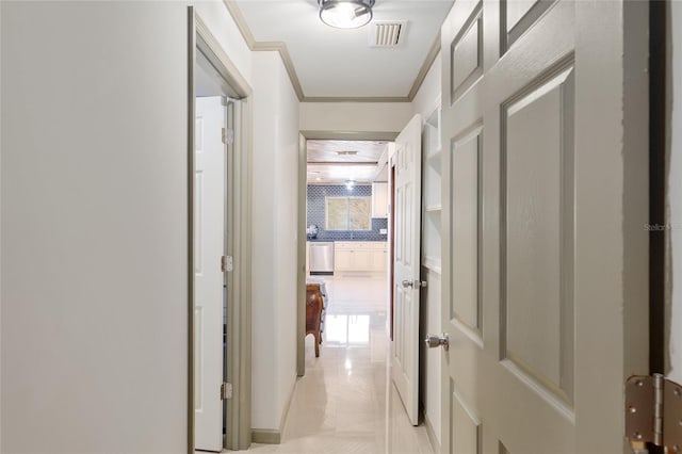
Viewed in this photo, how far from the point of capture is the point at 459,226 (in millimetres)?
1172

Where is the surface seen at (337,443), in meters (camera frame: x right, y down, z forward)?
(-0.02, 1.33, 2.42)

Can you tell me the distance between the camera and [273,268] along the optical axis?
7.89 ft

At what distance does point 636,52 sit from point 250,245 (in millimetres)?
2081

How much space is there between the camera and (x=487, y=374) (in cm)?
96

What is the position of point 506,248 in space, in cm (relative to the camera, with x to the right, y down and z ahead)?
(37, 5, 87)

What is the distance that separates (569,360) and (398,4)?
1863mm

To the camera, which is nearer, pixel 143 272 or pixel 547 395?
pixel 547 395

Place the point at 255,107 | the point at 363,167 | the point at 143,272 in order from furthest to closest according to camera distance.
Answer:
the point at 363,167, the point at 255,107, the point at 143,272

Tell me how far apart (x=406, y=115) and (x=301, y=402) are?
8.09ft

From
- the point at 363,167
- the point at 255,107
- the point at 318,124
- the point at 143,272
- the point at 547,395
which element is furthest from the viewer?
the point at 363,167

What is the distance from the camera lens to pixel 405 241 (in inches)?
114

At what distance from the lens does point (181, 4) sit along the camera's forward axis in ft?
4.34

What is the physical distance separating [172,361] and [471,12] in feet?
4.54

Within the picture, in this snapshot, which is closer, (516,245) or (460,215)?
(516,245)

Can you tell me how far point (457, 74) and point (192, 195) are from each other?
3.21ft

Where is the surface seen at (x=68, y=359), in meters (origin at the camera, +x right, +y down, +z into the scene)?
(-0.56, 0.27, 0.80)

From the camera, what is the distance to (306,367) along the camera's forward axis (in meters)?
3.67

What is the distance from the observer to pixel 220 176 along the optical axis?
7.31 ft

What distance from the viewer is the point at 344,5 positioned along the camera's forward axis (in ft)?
6.16

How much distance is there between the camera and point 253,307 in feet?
7.91

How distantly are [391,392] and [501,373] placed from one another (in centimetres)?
247

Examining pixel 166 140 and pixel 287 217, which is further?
pixel 287 217
